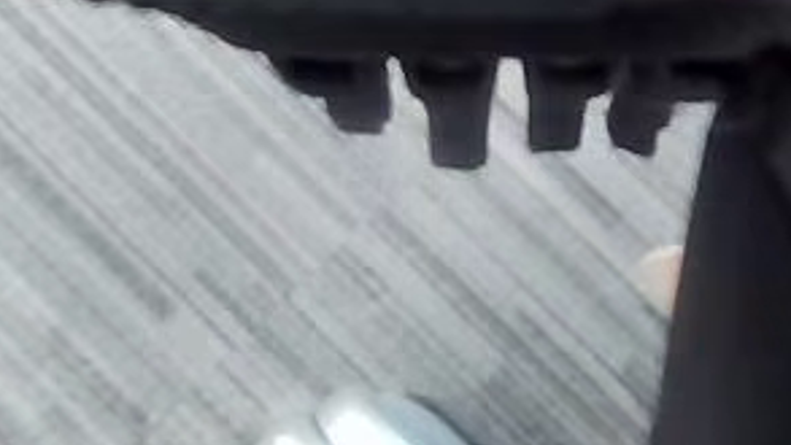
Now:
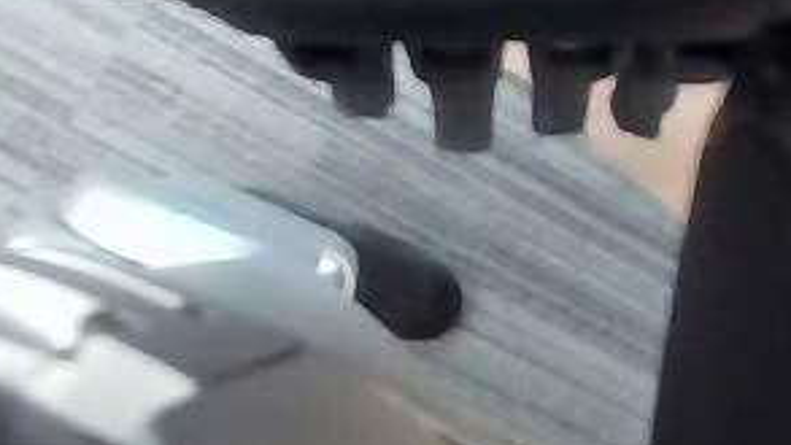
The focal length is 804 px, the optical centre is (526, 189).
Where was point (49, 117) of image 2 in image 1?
[275, 288]
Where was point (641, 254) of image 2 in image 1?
out of view
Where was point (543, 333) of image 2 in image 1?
out of view
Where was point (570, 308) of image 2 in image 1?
out of view
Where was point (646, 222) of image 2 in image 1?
out of view
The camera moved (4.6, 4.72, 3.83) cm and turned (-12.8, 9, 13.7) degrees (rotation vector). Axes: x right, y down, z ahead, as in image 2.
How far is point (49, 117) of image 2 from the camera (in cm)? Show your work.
Same point in image 1: (275, 288)
Lens distortion: small
With the camera's turn undone = (275, 288) rotated by (12.8, -9, -13.7) degrees = (144, 185)
Shift in x = 144 - 49 = 95 px
Pixels from centre = 144 - 526 = -382 px
Depth = (focal length * move right - pixels from centre * move ahead) / shift = (804 * 4.6 - (-382) * 3.83) / 95 = (3698.4 - (-1463.06)) / 95 = 5161.46 / 95 = 54.3 cm
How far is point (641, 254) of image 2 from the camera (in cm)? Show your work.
Same point in image 1: out of view, so can't triangulate
Estimated depth ≈ 67.8 cm
